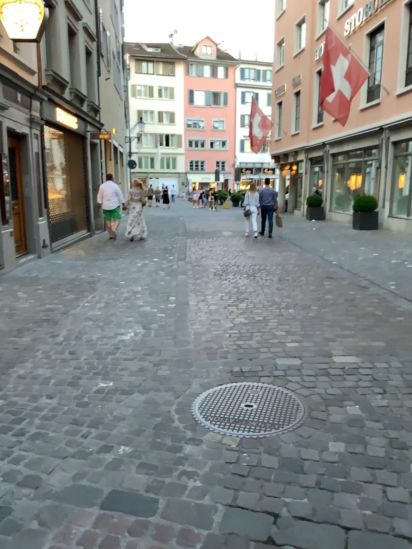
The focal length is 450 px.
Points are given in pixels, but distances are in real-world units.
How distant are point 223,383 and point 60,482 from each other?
1370 mm

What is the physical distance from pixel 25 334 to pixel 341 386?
282 centimetres

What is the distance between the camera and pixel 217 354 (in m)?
3.83

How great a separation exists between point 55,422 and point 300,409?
147cm

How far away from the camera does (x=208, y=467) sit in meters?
2.22

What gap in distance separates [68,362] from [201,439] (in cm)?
152

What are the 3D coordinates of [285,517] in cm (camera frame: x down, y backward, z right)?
(102, -187, 33)

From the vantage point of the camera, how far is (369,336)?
4148 mm

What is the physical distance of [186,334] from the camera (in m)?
4.35

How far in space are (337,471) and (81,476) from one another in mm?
1225

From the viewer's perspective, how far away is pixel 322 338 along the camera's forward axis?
4.09 metres

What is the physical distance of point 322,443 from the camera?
2.42 metres

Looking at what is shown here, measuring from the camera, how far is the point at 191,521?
1.86 m

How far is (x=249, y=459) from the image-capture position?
2291 millimetres

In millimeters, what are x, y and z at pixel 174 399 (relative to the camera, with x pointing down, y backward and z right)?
(861, -2994, -207)

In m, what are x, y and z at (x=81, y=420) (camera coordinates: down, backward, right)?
(0.90, -2.69, -0.73)

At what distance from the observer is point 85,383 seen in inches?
125
